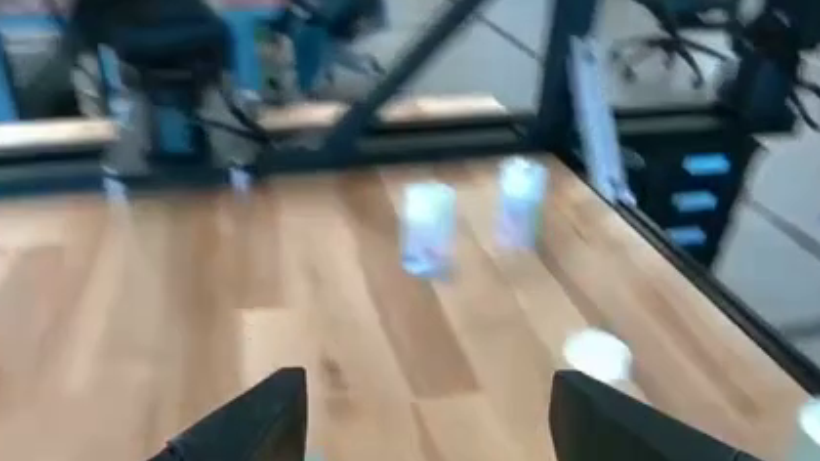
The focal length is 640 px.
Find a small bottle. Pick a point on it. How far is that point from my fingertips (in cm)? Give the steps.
Where the fingertips would meet: at (441, 401), depth ≈ 11.0 cm
Small bottle: at (524, 176), depth ≈ 45.6 cm
Forward = object depth − fingertip depth = 45.6 − 11.0 = 34.6 cm
Right of the fingertips ≈ 9.2 cm
Down from the fingertips ≈ -10.1 cm
Distance = √(forward² + right² + down²) = √(34.6² + 9.2² + (-10.1)²) = 37.2 cm
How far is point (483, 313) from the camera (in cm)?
41.7
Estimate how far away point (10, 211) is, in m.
0.524
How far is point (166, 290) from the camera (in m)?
0.437
